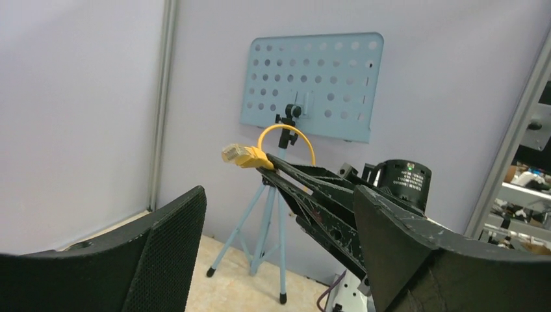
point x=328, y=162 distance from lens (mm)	832
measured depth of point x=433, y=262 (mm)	72
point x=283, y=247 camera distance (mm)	748
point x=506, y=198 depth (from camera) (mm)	788
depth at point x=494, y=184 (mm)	684
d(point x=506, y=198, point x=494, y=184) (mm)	162
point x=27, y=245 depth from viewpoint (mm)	705
